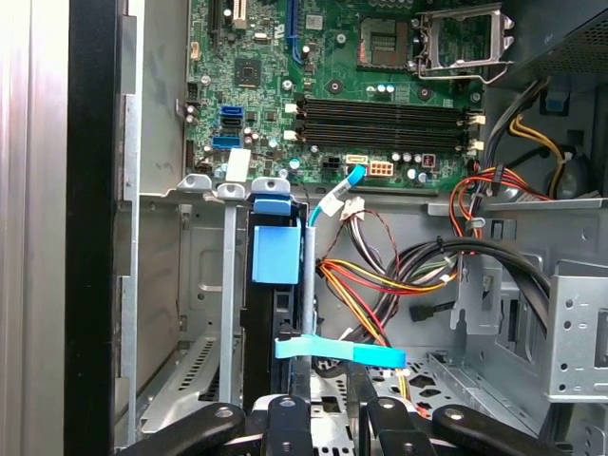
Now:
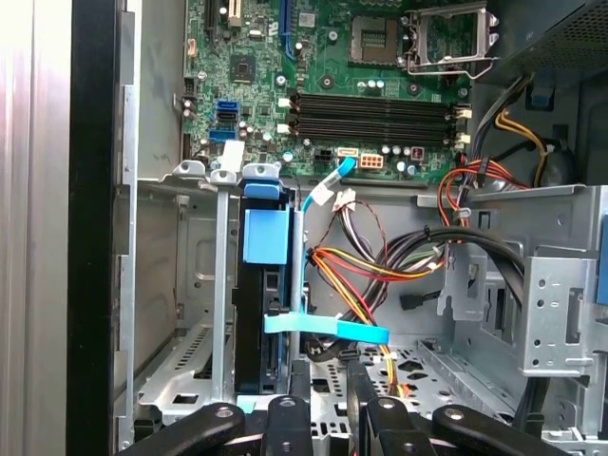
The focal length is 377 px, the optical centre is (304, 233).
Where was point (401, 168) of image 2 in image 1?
[411, 176]
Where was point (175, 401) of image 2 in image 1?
hidden
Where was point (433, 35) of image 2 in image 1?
[445, 38]
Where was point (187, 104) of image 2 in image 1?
[190, 109]
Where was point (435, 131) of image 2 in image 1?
[447, 137]
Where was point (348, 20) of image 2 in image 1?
[356, 22]
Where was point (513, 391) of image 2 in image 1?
[531, 411]
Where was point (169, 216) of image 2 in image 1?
[172, 226]
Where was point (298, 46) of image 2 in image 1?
[305, 49]
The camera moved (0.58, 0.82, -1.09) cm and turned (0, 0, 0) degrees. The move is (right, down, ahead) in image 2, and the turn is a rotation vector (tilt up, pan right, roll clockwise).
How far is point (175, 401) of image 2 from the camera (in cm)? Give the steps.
Same point in image 1: hidden, so can't triangulate
Depth ≈ 19.5 cm
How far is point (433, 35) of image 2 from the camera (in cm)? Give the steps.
Same point in image 1: (445, 38)
Lens distortion: small
With the camera's turn undone = (445, 38) rotated by (0, 0, 0) degrees = (445, 38)
Shift in x = 445 − 433 = 12 px
Pixels from centre = 445 − 304 = 141 px
Depth = (focal length × move right − pixels from centre × move ahead) ÷ shift = (377 × 0.58 − 141 × (-1.09)) ÷ 12 = (218.66 − (-153.69)) ÷ 12 = 372.35 ÷ 12 = 31.0 cm
